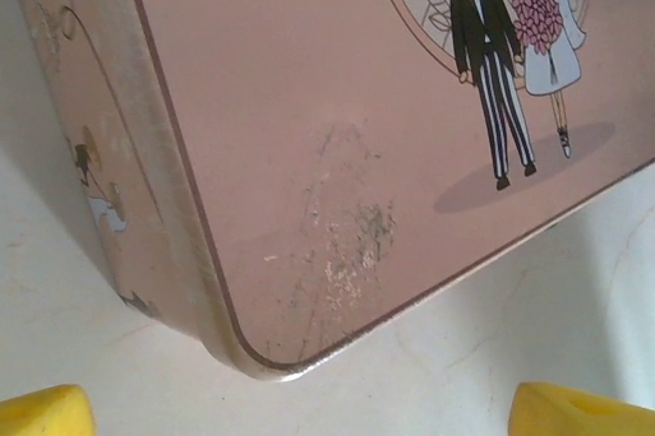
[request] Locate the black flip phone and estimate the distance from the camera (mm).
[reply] This photo doesn't show any black flip phone.
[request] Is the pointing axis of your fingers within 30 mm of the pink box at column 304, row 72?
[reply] Nope.
